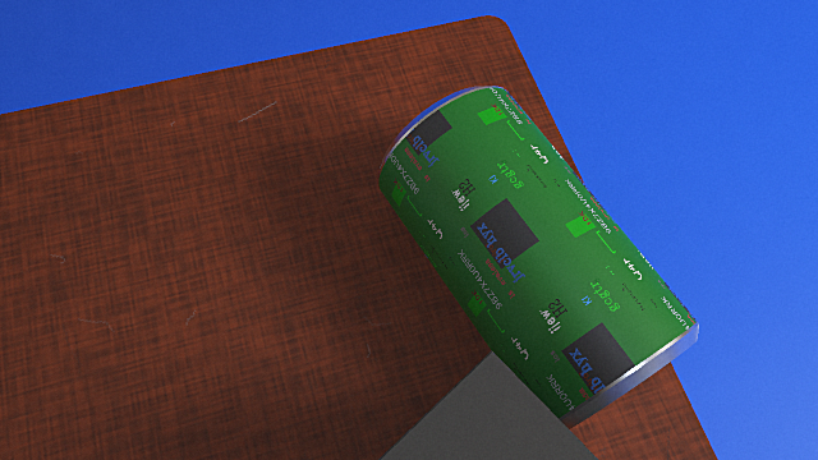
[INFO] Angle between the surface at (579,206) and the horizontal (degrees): 24
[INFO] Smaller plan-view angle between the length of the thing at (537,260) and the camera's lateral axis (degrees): 57
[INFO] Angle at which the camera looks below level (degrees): 65
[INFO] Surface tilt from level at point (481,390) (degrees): 0
